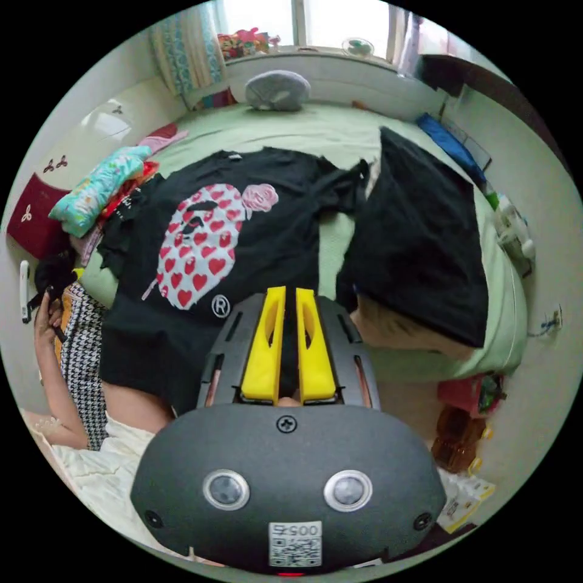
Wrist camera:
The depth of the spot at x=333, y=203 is 373 mm.
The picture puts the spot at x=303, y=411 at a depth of 47 mm.
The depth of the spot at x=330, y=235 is 360 mm.
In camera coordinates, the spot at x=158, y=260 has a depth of 370 mm.
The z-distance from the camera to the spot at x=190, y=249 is 370 mm.
